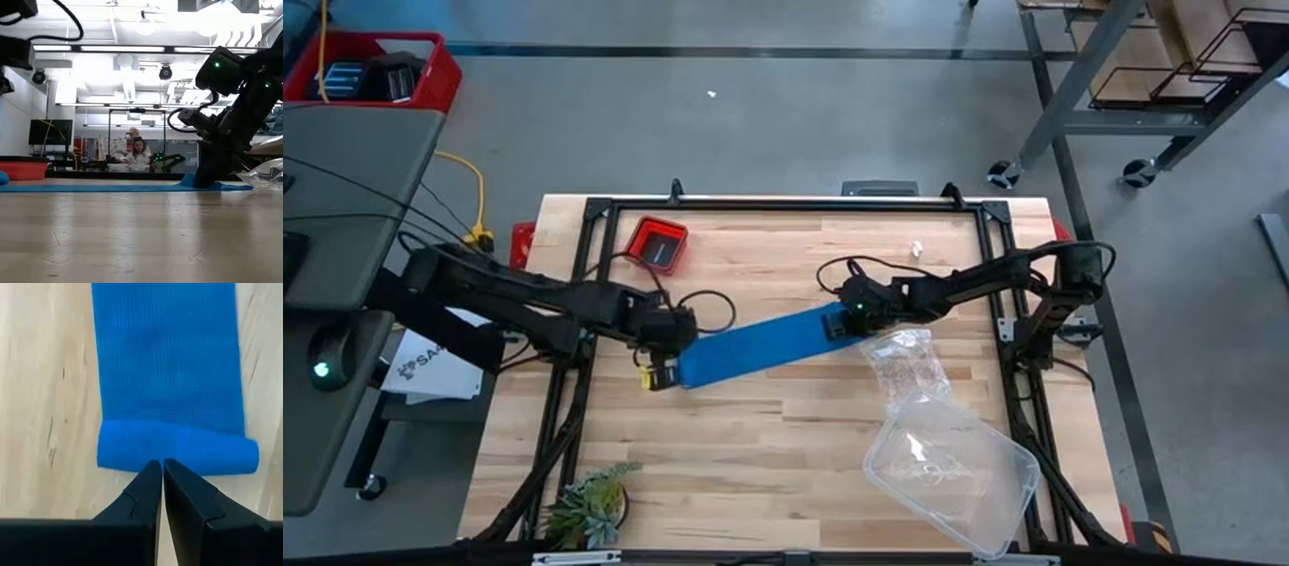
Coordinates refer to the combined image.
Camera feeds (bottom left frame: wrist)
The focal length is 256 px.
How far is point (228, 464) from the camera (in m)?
0.18
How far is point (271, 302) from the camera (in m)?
0.18
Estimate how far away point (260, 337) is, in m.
0.18
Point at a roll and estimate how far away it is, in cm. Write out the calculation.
Pixel: (177, 450)
Edges: (100, 381), (240, 376)
Size in the image = sqrt((240 - 100)^2 + (381 - 376)^2) = 140 px
True size ≈ 10.2 cm
Distance from the camera = focal length * true size / size in the image = 256 * 10.2 / 140 = 18.7 cm
